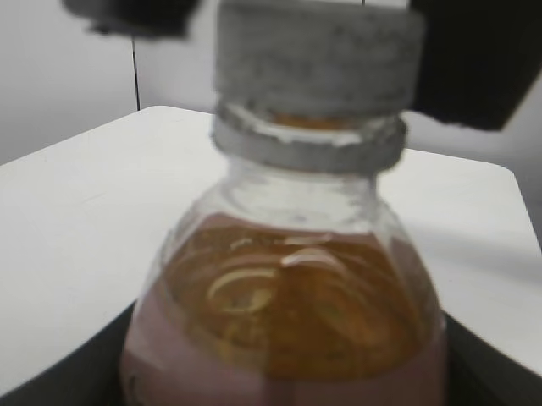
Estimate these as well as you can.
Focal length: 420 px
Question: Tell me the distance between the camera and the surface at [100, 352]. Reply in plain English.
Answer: Maybe 8.1 cm.

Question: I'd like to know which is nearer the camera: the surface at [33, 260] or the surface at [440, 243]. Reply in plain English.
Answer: The surface at [33, 260], by the look of it.

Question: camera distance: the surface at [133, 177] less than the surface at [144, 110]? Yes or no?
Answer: Yes.

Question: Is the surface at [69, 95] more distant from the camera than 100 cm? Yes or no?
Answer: No.

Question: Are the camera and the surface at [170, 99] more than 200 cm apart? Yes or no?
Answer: No.

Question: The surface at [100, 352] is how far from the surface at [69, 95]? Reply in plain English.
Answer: Best guess: 57.6 cm.

